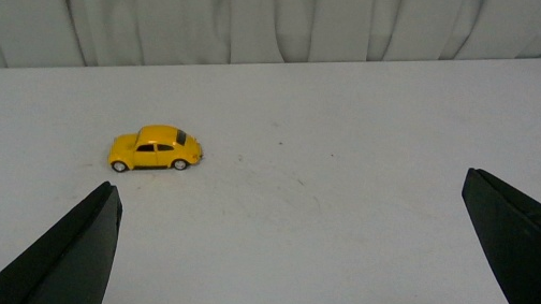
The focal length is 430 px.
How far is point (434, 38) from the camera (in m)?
0.65
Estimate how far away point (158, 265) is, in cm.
38.4
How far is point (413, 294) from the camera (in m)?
0.36
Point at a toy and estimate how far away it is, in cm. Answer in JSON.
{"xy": [160, 145], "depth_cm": 45.8}
